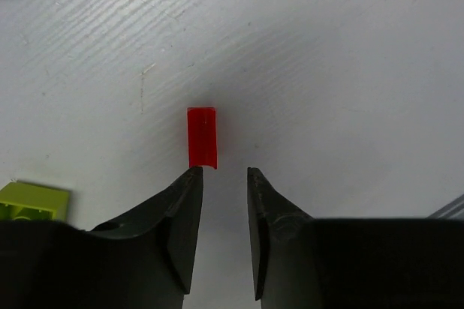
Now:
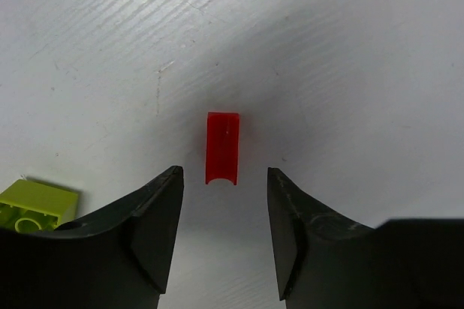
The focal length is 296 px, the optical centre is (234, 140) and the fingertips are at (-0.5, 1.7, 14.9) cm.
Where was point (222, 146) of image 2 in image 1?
[202, 136]
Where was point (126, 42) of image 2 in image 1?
[111, 48]
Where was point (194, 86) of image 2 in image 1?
[173, 85]
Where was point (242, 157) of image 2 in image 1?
[219, 146]
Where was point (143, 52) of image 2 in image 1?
[127, 57]
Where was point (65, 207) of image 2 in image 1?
[59, 203]
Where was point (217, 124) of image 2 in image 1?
[196, 117]
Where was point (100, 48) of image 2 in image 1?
[88, 55]
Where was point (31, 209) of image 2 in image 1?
[27, 206]
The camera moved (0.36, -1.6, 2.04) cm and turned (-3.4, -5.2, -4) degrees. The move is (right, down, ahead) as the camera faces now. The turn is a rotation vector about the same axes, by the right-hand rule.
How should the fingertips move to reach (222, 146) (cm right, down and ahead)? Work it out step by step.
Same point in image 1: (202, 136)
Lens distortion: small
With the camera's turn undone = (202, 136) rotated by (3.4, 5.2, 4) degrees = (230, 117)
Disparity in y = 117 - 146 = -29 px
Pixels from centre = 117 - 140 = -23 px
Depth = (focal length * move down - pixels from centre * move ahead) / disparity = (296 * (-1.6) - (-23) * 2.04) / (-29) = (-473.6 - (-46.92)) / (-29) = -426.68 / (-29) = 14.7 cm
Right of the camera = (x - centre x) * depth / focal length = (222 - 234) * 14.7 / 296 = -0.6 cm
Down from the camera = (y - centre y) * depth / focal length = (146 - 140) * 14.7 / 296 = 0.3 cm
Offset = (right, down, depth) - fingertips = (-0.6, 0.3, 14.7) - (-0.5, 1.7, 14.9) = (-0.1, -1.4, -0.2) cm
Between the fingers? maybe
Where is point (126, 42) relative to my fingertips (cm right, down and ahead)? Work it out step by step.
Same point in image 1: (111, 48)
Lens distortion: small
With the camera's turn undone = (111, 48) rotated by (3.4, 5.2, 4) degrees = (146, 24)
Disparity in x = 146 - 126 = 20 px
Pixels from centre = 146 - 234 = -88 px
Depth = (focal length * move right - pixels from centre * move ahead) / disparity = (296 * 0.36 - (-88) * 2.04) / 20 = (106.56 - (-179.52)) / 20 = 286.08 / 20 = 14.3 cm
Right of the camera = (x - centre x) * depth / focal length = (126 - 234) * 14.3 / 296 = -5.2 cm
Down from the camera = (y - centre y) * depth / focal length = (42 - 140) * 14.3 / 296 = -4.7 cm
Offset = (right, down, depth) - fingertips = (-5.2, -4.7, 14.3) - (-0.5, 1.7, 14.9) = (-4.7, -6.4, -0.6) cm
Between the fingers? no
